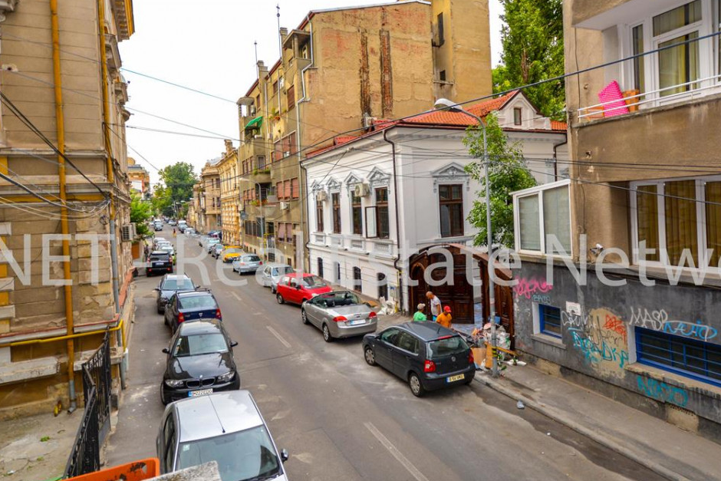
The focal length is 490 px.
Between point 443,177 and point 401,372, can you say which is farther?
point 443,177

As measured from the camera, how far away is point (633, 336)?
34.3 ft

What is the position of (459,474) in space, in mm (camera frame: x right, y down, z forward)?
(1696, 4032, 8254)

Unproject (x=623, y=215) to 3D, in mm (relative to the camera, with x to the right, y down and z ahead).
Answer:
(5819, -529, 10856)

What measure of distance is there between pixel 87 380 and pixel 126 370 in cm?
502

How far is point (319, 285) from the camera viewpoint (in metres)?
23.6

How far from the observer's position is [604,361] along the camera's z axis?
11080 millimetres

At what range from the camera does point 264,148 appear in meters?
39.2

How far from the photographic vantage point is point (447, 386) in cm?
1177

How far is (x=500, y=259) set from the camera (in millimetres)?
15230

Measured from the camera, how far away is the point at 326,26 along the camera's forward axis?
28588mm

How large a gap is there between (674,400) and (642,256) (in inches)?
118

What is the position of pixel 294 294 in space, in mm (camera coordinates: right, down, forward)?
(-3158, 2610, 23483)

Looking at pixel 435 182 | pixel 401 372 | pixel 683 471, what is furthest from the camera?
pixel 435 182

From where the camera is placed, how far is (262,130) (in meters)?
41.0

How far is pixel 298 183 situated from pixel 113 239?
1942 cm

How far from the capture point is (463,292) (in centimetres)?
1890

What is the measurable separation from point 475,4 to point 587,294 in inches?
1064

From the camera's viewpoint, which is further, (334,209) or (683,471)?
(334,209)

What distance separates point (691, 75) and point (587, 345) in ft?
19.9

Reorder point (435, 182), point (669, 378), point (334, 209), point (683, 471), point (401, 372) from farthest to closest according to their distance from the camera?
point (334, 209) → point (435, 182) → point (401, 372) → point (669, 378) → point (683, 471)

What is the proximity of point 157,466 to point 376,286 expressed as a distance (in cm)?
1875

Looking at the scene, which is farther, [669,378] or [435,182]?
[435,182]
